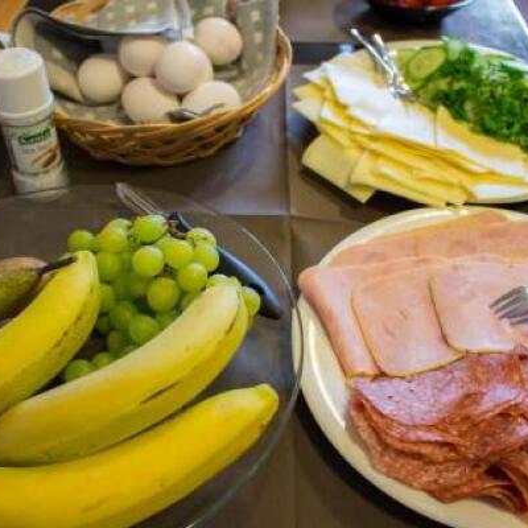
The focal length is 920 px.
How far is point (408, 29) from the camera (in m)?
1.066
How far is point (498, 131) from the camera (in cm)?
85.4
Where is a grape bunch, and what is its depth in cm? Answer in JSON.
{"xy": [147, 283], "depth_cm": 64.9}
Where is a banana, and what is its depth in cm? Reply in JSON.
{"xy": [126, 388], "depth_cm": 54.0}
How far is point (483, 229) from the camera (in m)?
0.768
